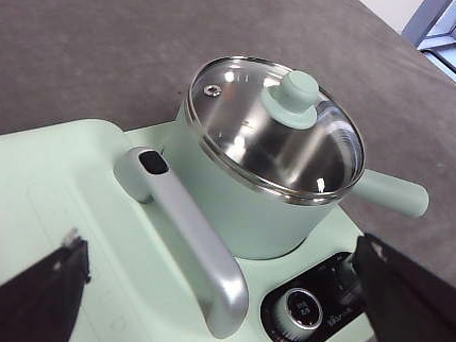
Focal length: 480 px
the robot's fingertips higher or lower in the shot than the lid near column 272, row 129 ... lower
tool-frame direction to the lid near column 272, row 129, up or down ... down
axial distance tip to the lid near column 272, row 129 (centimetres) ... 24.7
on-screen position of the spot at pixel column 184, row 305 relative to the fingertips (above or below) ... below
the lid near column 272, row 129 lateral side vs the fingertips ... right
